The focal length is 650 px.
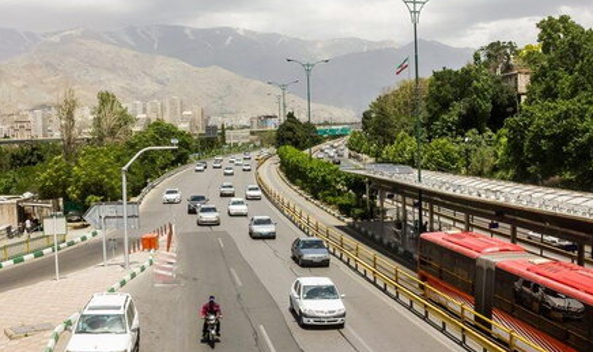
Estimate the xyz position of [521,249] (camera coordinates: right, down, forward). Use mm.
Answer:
(8054, 2630, 22616)

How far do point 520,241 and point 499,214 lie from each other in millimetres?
5921

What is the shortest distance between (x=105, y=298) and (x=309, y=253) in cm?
1618

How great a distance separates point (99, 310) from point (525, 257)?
1367 cm

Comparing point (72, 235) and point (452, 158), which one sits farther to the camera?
point (452, 158)

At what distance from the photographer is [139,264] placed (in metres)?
37.2

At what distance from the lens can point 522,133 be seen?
64.4m

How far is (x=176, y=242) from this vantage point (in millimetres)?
45473

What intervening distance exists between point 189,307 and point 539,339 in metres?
14.4

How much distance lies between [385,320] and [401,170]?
21597 mm

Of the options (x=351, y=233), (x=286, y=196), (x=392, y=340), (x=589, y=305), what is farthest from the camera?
(x=286, y=196)

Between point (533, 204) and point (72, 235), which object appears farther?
point (72, 235)

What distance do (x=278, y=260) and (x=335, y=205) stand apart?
25332mm

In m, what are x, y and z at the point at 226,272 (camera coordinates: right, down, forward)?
(-3.66, 5.08, 34.29)

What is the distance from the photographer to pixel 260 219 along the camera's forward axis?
4639 cm

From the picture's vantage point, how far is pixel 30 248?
43293 mm

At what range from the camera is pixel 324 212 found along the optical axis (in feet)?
199

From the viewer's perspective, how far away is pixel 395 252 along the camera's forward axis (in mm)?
39488

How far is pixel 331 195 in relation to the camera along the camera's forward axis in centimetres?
6527

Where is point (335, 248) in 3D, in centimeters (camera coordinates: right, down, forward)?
(235, 437, 3906)

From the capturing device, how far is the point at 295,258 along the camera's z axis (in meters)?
36.3

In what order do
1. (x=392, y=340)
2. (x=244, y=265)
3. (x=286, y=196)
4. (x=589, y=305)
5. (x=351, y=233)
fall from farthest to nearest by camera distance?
(x=286, y=196)
(x=351, y=233)
(x=244, y=265)
(x=392, y=340)
(x=589, y=305)

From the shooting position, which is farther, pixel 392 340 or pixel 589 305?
pixel 392 340
